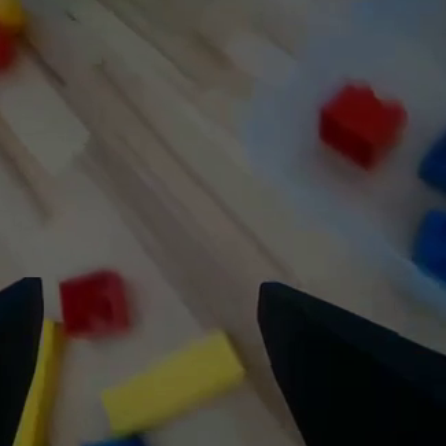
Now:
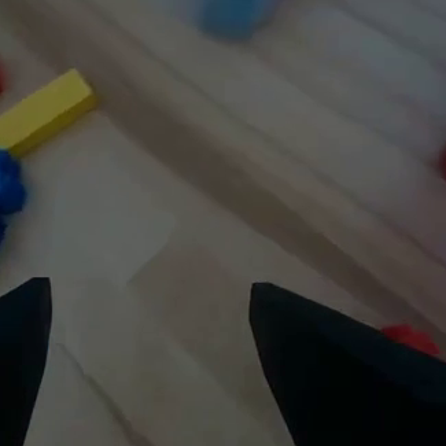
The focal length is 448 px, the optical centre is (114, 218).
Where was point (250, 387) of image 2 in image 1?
out of view
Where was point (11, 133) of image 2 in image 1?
[138, 409]
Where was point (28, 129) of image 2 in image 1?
[159, 408]
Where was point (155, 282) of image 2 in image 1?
out of view
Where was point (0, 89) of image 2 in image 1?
[127, 325]
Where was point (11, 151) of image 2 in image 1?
[137, 430]
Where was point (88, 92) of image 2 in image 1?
[239, 369]
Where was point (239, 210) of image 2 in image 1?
out of view
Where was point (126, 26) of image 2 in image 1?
[291, 263]
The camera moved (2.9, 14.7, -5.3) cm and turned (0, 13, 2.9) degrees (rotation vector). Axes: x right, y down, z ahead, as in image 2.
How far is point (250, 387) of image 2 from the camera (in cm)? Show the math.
Match in image 1: out of view, so can't triangulate
Depth by eye ≈ 21.9 cm
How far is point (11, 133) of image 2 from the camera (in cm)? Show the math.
Match in image 1: (138, 409)
Lens distortion: small
Without the rotation = (138, 409) rotated by (0, -13, -2.9) degrees = (45, 412)
Disparity in y = 412 − 133 = 279 px
Pixels from centre = 412 − 218 = 194 px
Depth = (focal length × move down − pixels from centre × move ahead) ÷ disparity = (448 × 14.7 − 194 × (-5.3)) ÷ 279 = (6585.6 − (-1028.2)) ÷ 279 = 7613.8 ÷ 279 = 27.3 cm
